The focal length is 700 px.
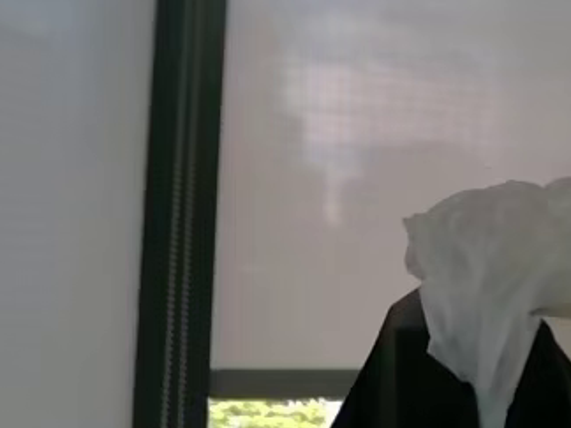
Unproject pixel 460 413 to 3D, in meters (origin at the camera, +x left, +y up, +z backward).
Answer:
(-0.017, -0.019, -0.066)

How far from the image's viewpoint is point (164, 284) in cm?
64.5

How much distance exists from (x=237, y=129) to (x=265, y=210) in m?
0.085

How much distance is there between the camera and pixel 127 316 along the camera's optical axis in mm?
642

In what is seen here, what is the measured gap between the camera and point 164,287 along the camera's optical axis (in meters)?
0.645

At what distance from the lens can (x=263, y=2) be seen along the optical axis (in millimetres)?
734

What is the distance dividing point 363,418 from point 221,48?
66.3 cm

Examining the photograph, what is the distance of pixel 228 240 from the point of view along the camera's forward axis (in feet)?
2.302

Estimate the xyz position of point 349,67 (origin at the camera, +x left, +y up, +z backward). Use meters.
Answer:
(-0.069, 0.154, -0.748)

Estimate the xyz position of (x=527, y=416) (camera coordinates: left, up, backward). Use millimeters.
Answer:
(-24, -20, -66)

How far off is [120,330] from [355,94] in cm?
33.3

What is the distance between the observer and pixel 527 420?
2.57 inches

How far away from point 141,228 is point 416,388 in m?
0.614

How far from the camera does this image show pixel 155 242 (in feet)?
2.123

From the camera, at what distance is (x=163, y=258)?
0.646 m

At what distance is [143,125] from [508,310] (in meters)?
0.618

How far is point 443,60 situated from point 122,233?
1.227 feet

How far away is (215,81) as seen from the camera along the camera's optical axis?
2.283 ft
